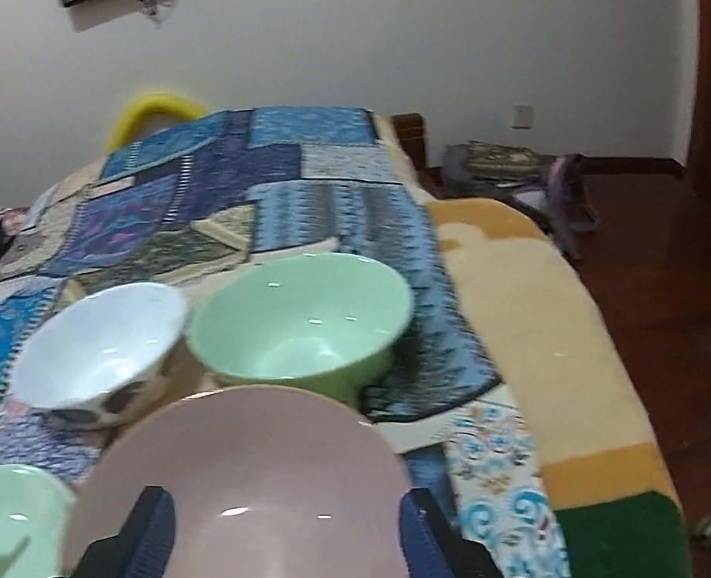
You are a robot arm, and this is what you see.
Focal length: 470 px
Prompt: Can the camera see the white bowl right now? Answer yes or no.
Response: Yes.

Prompt: How far is the spot at (505, 573) from where the picture was taken? Measure in cm.
Response: 16.7 cm.

Prompt: Find the distance between the spot at (480, 481) and the pink bowl located at (252, 551). Measure in cm.
Response: 11.5 cm.

Prompt: Where in the image can you see the wooden floor?
Response: (675, 305)

Prompt: i need the depth for the spot at (515, 64)
Measure in cm.
Response: 146.1 cm.

Prompt: Locate a green bowl with one point.
Response: (305, 328)

